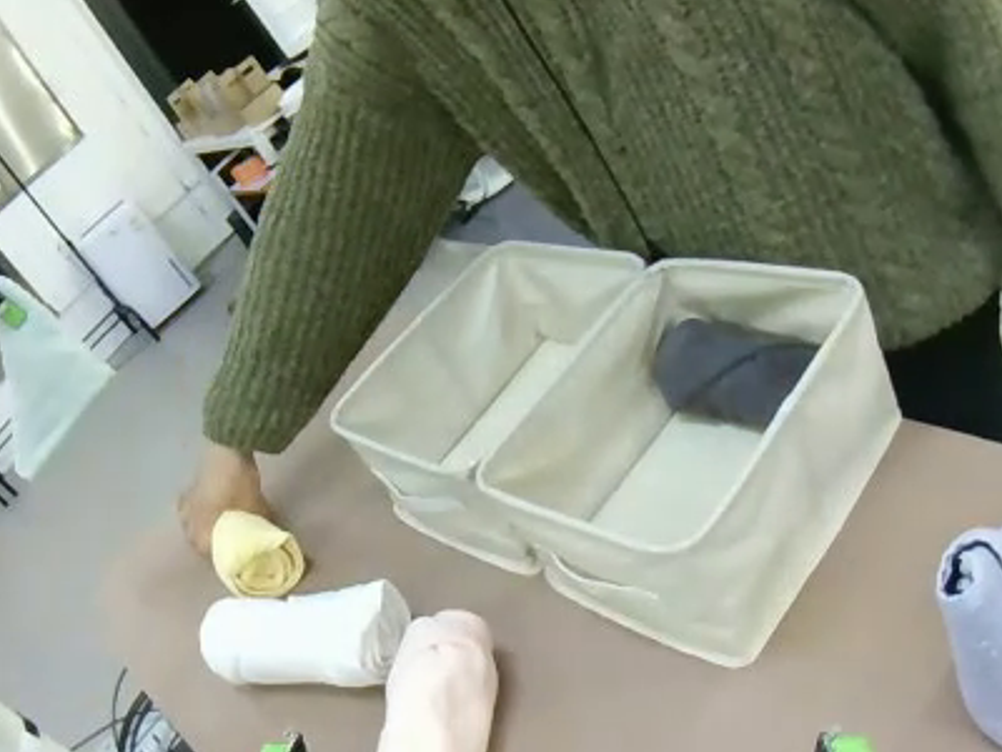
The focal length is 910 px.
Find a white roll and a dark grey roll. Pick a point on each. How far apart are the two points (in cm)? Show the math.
White roll: pixel (336, 640), depth: about 76.3 cm
Dark grey roll: pixel (717, 372), depth: about 75.9 cm
Difference in the image plane: about 39.8 cm
Depth difference = 76.3 - 75.9 = 0.4 cm
Total distance = sqrt(difference in the image plane^2 + depth difference^2) = sqrt(39.8^2 + 0.4^2) = 39.8 cm
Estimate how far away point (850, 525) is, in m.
0.692
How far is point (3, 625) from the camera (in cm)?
297.8
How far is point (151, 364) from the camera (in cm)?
381.6
